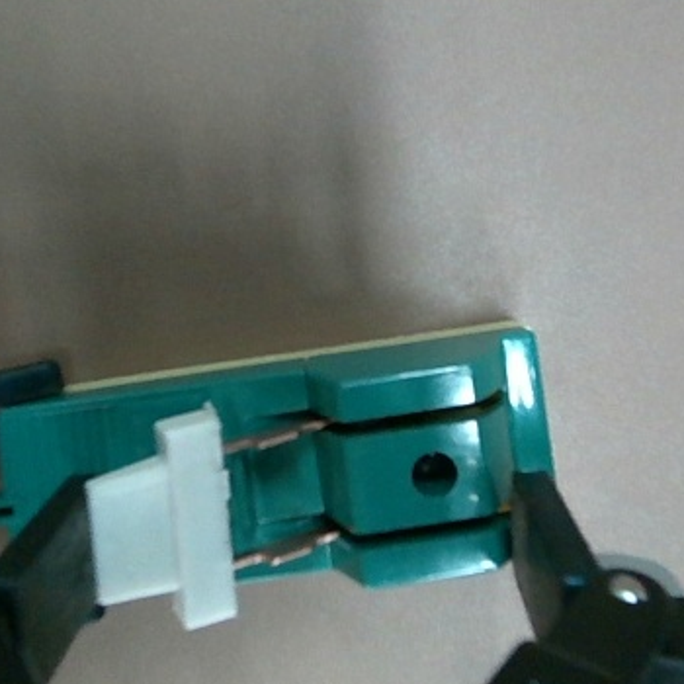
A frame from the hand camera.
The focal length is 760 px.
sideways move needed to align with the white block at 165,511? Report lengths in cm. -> left 2.5 cm
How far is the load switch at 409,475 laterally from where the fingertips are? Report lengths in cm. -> right 2.1 cm
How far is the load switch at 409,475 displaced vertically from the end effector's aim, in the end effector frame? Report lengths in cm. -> up 1.5 cm
